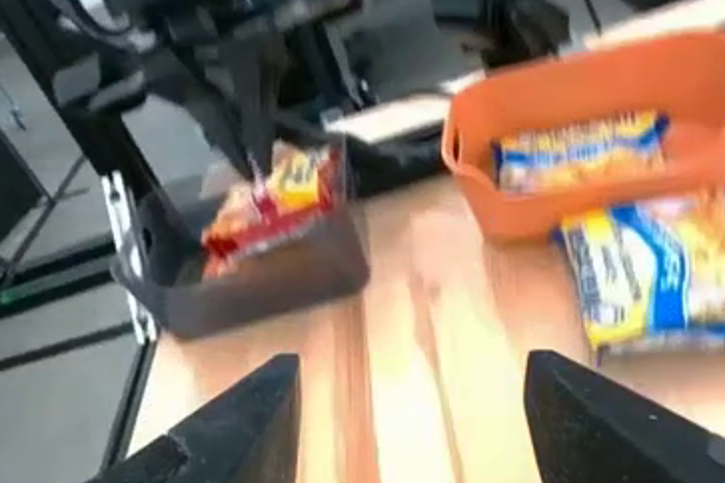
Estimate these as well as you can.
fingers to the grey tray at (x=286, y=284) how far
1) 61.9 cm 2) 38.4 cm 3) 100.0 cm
2

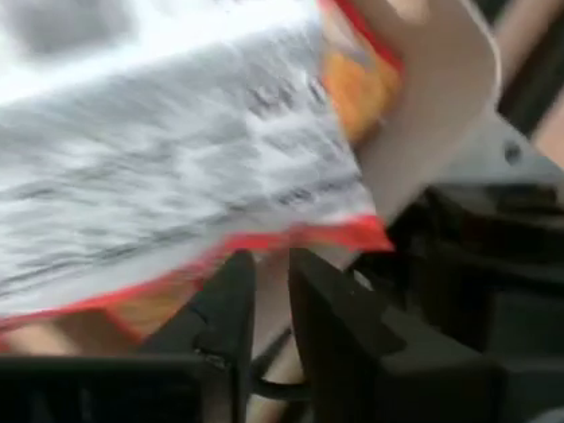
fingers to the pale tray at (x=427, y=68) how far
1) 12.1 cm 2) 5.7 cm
1

